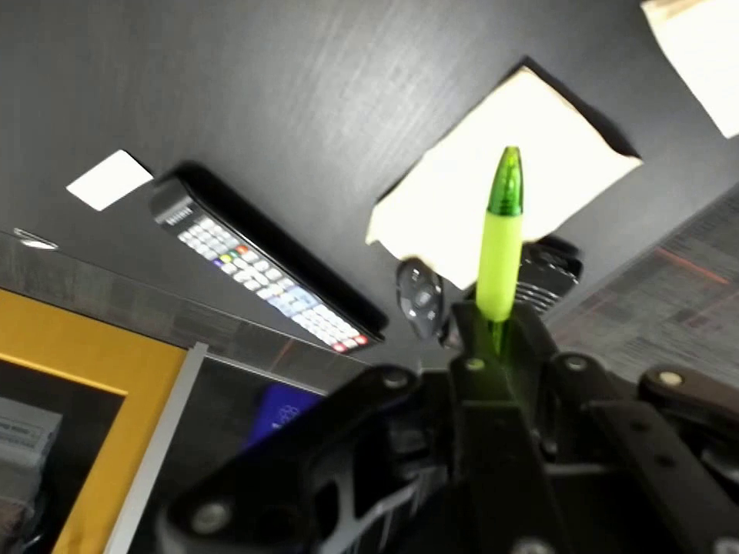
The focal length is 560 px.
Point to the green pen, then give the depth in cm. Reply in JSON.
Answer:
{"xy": [499, 262], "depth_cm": 15.2}

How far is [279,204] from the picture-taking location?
0.415 metres

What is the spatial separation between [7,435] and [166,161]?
2.010 metres

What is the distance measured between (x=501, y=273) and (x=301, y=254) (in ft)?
1.032

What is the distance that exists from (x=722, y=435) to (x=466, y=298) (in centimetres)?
36.3

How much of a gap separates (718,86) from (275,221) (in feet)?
0.969

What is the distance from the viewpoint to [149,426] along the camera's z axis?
2263 mm

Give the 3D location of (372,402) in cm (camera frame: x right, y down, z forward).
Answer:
(0.1, 2.5, 11.2)

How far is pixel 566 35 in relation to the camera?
11.41 inches

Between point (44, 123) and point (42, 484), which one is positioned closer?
point (44, 123)

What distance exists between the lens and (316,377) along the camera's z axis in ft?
8.432

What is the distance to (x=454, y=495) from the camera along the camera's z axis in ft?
0.294

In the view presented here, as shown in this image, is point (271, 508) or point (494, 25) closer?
point (271, 508)

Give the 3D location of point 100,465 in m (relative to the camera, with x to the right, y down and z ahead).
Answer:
(-0.981, 0.691, 2.098)

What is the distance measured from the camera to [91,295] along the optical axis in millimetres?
2098

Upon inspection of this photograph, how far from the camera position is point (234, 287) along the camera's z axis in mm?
500

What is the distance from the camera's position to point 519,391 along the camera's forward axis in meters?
0.148

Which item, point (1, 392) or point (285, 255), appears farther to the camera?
point (1, 392)
